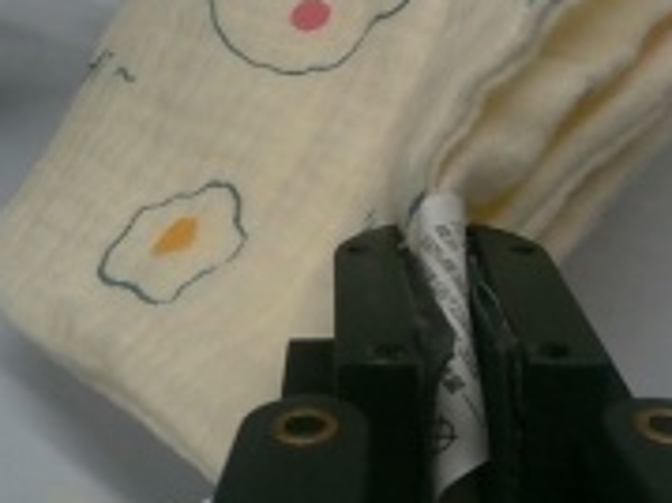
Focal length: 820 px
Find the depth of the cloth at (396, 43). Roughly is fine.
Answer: 15 centimetres
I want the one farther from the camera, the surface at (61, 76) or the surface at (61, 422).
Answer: the surface at (61, 76)
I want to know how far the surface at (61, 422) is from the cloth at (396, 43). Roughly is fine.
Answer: 11 centimetres
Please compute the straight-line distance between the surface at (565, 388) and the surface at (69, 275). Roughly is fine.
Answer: 12 centimetres
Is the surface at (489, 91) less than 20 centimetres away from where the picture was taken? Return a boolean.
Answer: true
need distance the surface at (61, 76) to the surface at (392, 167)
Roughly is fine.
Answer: 17 centimetres
